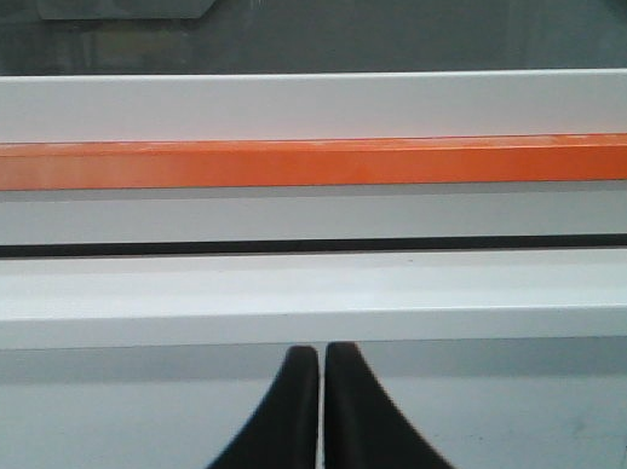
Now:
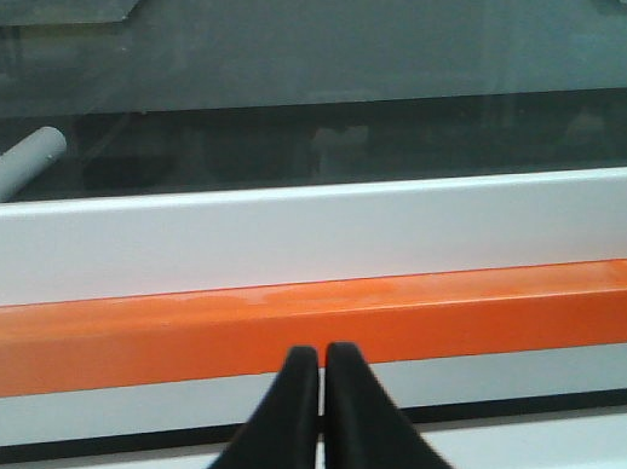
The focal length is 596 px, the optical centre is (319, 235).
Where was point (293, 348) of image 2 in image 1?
on the gripper
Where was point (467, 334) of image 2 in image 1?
[463, 164]
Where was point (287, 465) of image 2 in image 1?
on the gripper
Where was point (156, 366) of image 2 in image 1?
[264, 171]
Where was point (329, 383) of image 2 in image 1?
on the gripper
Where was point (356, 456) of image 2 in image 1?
on the gripper
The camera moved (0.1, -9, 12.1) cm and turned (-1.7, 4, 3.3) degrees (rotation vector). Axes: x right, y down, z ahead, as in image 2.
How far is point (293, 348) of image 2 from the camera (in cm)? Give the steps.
Same point in image 1: it moves with the camera, so can't triangulate
Depth ≈ 11.4 cm
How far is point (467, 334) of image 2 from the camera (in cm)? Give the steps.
Same point in image 1: (463, 164)
Lens distortion: small
With the camera's turn undone = (463, 164) rotated by (1.7, -4, -3.3) degrees = (415, 140)
Parallax in y = 140 − 334 = -194 px
Pixels from centre = 140 − 235 = -95 px
Depth = (focal length × move down − pixels from centre × move ahead) / parallax = (596 × (-9) − (-95) × 12.1) / (-194) = (-5364 − (-1149.5)) / (-194) = -4214.5 / (-194) = 21.7 cm
